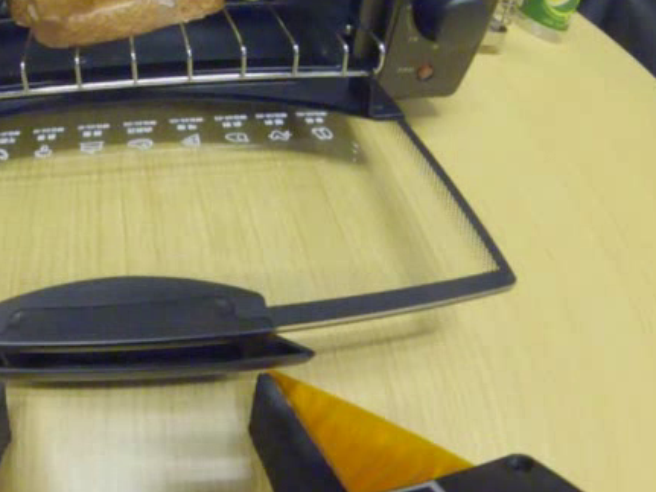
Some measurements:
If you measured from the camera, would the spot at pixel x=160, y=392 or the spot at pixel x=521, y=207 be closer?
the spot at pixel x=160, y=392
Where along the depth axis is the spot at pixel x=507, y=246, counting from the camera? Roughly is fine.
approx. 23 centimetres
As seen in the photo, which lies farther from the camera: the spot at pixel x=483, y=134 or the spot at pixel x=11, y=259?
the spot at pixel x=483, y=134
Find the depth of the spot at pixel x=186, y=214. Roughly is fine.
approx. 19 centimetres
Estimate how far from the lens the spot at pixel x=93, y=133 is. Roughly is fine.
approx. 21 centimetres
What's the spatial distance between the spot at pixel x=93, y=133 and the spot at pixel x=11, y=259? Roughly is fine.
approx. 9 centimetres
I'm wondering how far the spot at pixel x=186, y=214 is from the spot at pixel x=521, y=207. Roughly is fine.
approx. 17 centimetres
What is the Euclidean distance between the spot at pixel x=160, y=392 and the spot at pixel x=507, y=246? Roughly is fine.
approx. 17 centimetres
